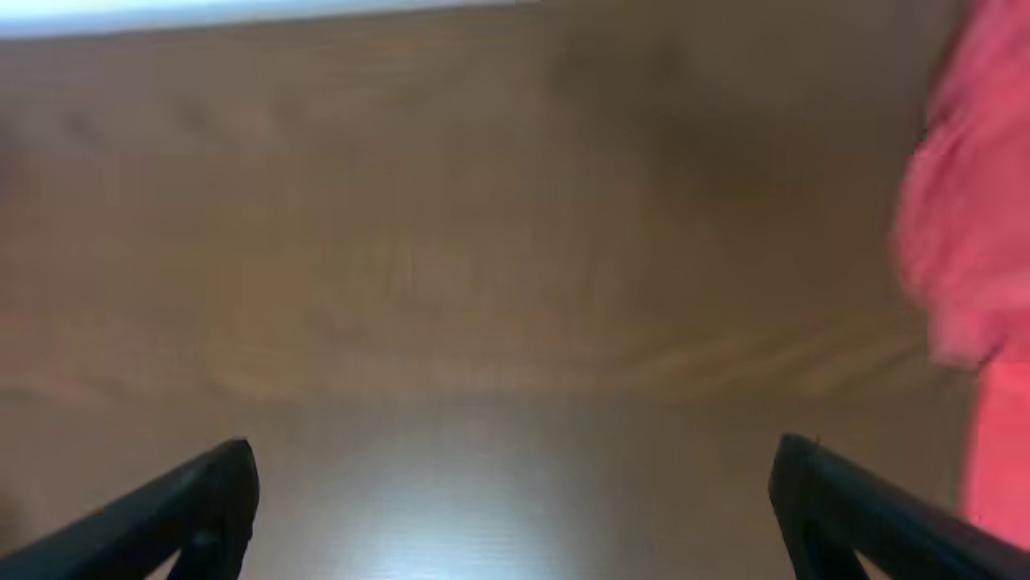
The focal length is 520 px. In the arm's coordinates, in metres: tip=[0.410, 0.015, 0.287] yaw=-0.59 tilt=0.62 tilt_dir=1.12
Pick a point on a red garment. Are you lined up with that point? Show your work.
Red garment: at (966, 242)
Spot straight below the gripper: (552, 410)
Error right in the picture ≈ 0.298 m
Error up in the picture ≈ 0.119 m
Picture right, in the arm's axes = (cos(yaw), sin(yaw)) = (cos(-0.59), sin(-0.59)) = (0.831, -0.556)
Picture up, in the arm's axes = (-sin(yaw), cos(yaw)) = (0.556, 0.831)
Move = error right × picture right + error up × picture up = 0.298 × (0.831, -0.556) + 0.119 × (0.556, 0.831) = (0.314, -0.067) m
Target = tip + move = (0.410, 0.015) + (0.314, -0.067) = (0.724, -0.052) m
Distance to move = √(0.314² + (-0.067)²) = 0.321 m
Lined up (within 0.02 m)? 0.321 ≥ 0.02, so no
